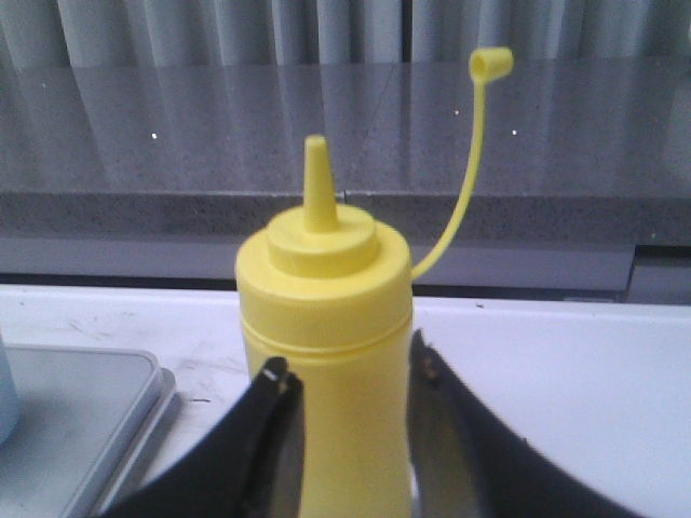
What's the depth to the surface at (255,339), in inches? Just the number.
6.5

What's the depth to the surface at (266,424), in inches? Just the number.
3.3

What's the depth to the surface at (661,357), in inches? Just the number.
14.4

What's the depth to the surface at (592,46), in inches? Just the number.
36.7

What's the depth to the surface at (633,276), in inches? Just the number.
16.7

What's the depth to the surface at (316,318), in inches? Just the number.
6.1

